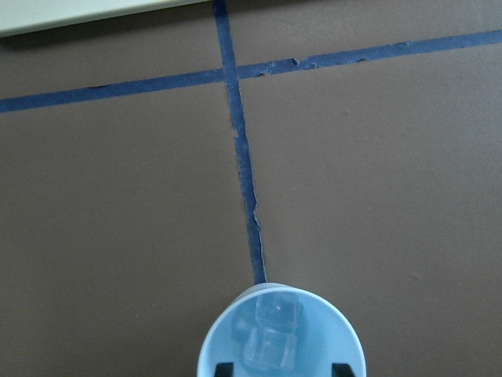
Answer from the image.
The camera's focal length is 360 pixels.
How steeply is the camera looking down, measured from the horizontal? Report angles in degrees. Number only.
85

